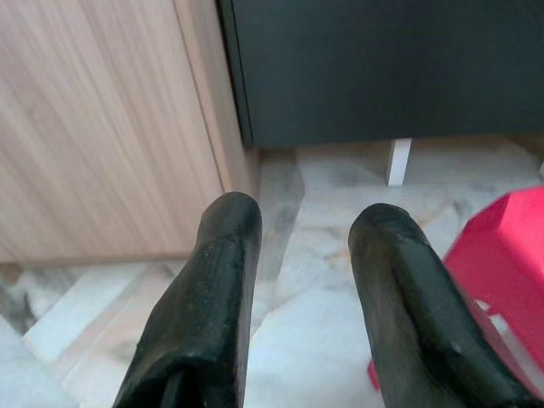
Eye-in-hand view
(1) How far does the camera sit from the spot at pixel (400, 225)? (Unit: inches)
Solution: 3.3 in
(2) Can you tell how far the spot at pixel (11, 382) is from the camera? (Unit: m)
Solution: 0.689 m
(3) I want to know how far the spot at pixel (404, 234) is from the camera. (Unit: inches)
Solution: 3.1 in
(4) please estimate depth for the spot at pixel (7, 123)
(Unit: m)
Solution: 0.538 m
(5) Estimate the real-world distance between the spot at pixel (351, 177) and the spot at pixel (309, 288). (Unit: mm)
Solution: 366 mm
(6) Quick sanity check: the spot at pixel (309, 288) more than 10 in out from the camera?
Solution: yes
